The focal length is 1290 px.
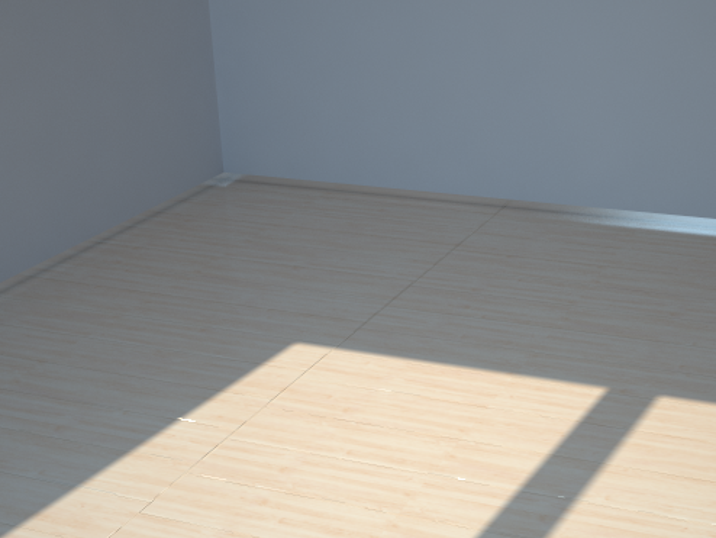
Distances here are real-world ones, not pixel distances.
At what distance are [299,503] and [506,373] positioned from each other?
43.7 inches

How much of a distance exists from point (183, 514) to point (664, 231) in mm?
3103

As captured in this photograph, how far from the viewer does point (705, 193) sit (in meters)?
5.95

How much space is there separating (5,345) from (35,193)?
943 millimetres

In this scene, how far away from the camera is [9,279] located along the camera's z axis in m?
5.57

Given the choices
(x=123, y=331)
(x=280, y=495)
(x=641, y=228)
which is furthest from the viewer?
(x=641, y=228)

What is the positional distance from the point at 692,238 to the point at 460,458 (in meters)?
2.38

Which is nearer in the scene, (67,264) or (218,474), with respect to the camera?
(218,474)

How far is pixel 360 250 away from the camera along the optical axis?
5.87 meters

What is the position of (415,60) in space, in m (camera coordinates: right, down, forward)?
(0.28, -1.01, 6.38)

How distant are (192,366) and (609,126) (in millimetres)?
2460

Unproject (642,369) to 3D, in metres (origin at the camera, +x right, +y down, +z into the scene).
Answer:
(1.01, 0.35, 4.50)

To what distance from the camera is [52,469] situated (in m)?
3.99

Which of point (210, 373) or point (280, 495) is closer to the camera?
point (280, 495)

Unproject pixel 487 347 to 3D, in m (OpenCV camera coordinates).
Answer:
(0.48, 0.29, 4.75)

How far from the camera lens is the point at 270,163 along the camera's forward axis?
6.92m

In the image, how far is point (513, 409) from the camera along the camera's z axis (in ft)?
13.9

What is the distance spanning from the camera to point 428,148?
256 inches

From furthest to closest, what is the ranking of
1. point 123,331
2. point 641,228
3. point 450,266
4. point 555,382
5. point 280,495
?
point 641,228
point 450,266
point 123,331
point 555,382
point 280,495

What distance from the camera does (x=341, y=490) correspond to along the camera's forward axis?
3773mm

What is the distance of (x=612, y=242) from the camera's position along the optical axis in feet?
19.1

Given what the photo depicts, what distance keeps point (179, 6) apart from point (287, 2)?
0.53 m

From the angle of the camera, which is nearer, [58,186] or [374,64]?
[58,186]
